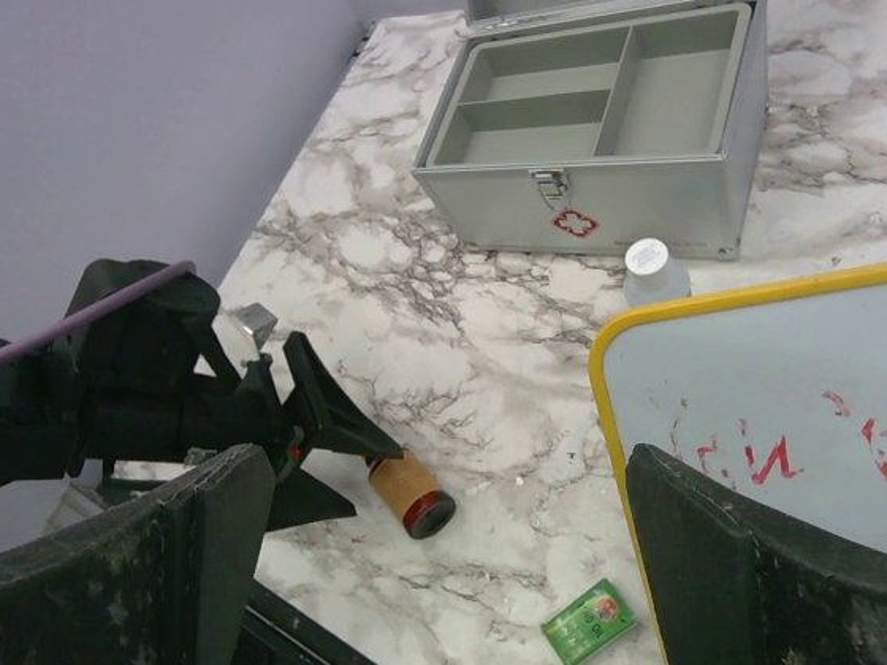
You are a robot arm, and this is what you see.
Is the shallow grey divided tray at (628, 91) beyond where the jaws end up after a 60 centimeters advance along their pointing direction? Yes or no? -> No.
Tell me how much farther the gripper must advance to line up with the kit at (596, 127). -> 40.2 centimeters.
Relative to my gripper, is the shallow grey divided tray at (628, 91) on the left or the right? -> Right.
